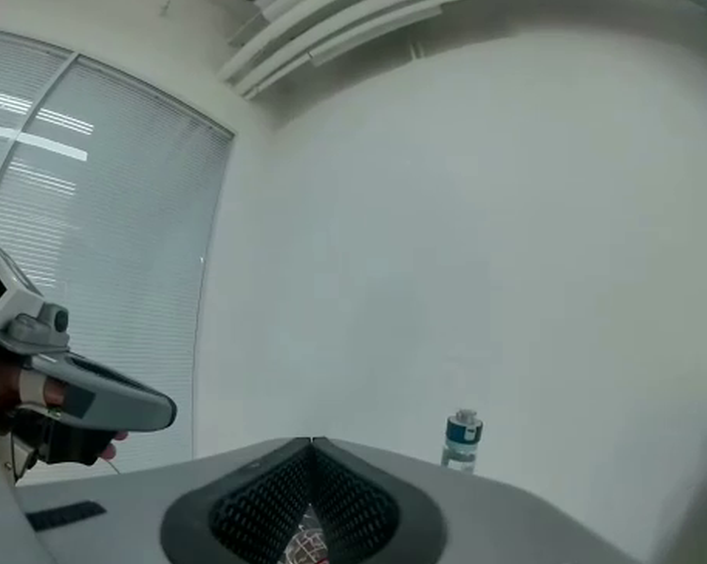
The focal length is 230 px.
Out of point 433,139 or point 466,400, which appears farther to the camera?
point 433,139

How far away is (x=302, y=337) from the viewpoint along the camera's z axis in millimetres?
979

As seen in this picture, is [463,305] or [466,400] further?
[463,305]

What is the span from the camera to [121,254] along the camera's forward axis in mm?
773

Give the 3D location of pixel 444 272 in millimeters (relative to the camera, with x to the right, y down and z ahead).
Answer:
(314, -37, 802)

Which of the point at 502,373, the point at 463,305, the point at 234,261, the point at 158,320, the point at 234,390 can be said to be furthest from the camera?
the point at 234,261

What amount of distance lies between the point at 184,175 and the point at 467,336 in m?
1.532

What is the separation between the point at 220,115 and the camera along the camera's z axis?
1.243 m

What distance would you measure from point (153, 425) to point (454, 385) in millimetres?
780

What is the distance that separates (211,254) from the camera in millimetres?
1133

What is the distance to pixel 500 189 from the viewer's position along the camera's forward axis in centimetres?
77.5

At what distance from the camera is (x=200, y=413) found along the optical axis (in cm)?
93.6

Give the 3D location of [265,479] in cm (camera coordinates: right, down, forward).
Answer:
(-2.8, 6.5, 5.7)

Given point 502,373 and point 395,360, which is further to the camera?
point 395,360

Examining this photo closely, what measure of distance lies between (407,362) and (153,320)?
1.142 meters

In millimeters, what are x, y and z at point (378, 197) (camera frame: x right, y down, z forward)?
(109, -363, 1000)

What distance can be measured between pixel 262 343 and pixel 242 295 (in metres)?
0.328

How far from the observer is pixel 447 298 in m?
0.775

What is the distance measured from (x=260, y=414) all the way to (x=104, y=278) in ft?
3.236

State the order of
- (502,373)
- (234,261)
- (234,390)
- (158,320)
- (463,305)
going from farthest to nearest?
(234,261)
(234,390)
(158,320)
(463,305)
(502,373)

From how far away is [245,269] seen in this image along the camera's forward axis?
50.01 inches

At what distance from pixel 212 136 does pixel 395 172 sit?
1.132m

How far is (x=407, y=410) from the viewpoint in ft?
2.362
